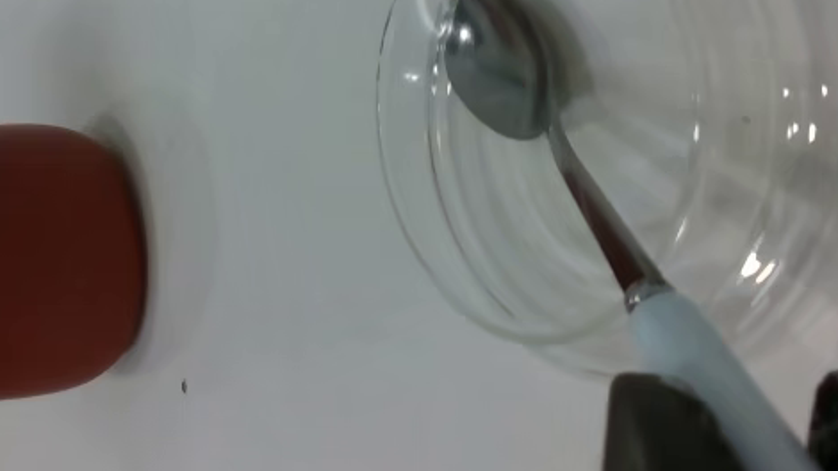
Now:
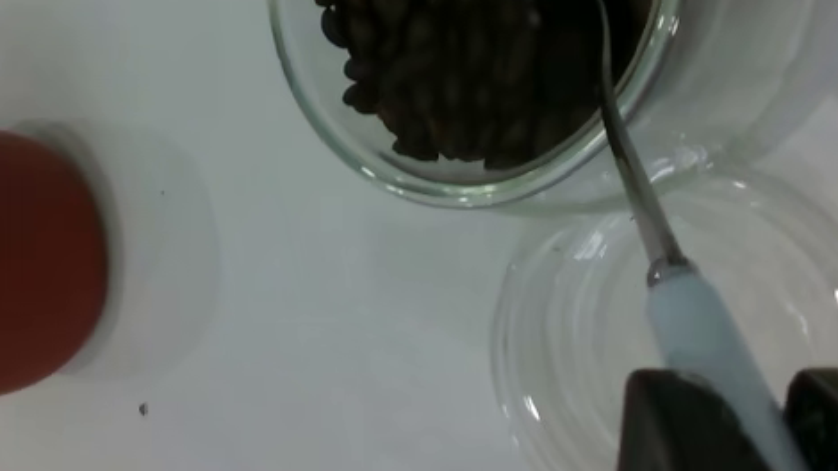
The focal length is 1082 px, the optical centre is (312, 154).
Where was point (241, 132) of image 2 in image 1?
[216, 53]
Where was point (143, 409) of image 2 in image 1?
[184, 387]
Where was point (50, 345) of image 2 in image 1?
[83, 329]
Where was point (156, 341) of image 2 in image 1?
[185, 313]
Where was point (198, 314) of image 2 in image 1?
[209, 268]
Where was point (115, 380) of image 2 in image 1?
[162, 371]
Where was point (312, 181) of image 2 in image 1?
[270, 73]
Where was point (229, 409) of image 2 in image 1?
[241, 365]
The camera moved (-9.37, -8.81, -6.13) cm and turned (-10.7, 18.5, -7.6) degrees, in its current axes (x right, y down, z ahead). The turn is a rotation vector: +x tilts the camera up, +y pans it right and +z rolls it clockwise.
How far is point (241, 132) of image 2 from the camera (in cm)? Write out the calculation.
Same point in image 1: (216, 53)
Lens distortion: small
Without the rotation = (216, 53) rotated by (10.7, -18.5, 7.6) degrees = (-140, -215)
Disparity in x = -140 - 241 = -381 px
Pixels from centre = -140 - 312 = -452 px
Depth = (focal length * move right - pixels from centre * move ahead) / disparity = (1082 * (-9.37) - (-452) * (-6.13)) / (-381) = (-10138.34 - 2770.76) / (-381) = -12909.1 / (-381) = 33.9 cm
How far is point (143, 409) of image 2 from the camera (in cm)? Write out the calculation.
Same point in image 1: (184, 387)
Lens distortion: small
Without the rotation = (184, 387) rotated by (10.7, -18.5, 7.6) degrees = (-210, 148)
Disparity in x = -210 - 143 = -353 px
Pixels from centre = -210 - 312 = -522 px
Depth = (focal length * move right - pixels from centre * move ahead) / disparity = (1082 * (-9.37) - (-522) * (-6.13)) / (-353) = (-10138.34 - 3199.86) / (-353) = -13338.2 / (-353) = 37.8 cm
